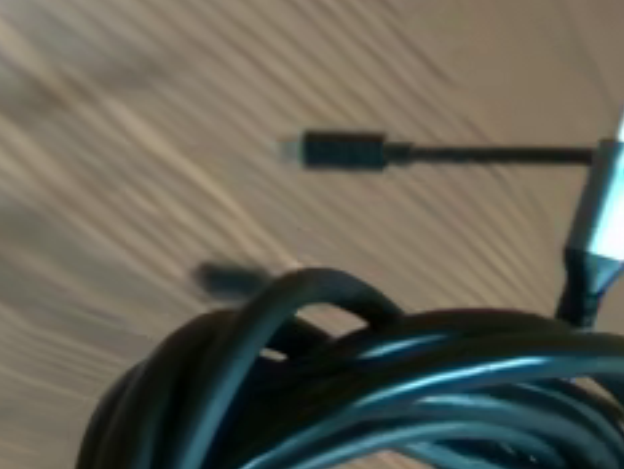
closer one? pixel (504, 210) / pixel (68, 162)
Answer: pixel (68, 162)
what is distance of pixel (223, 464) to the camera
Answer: 97 millimetres
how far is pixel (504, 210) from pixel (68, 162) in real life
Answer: 319 millimetres
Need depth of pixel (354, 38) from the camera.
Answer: 420 millimetres
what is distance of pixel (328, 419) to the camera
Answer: 102 millimetres
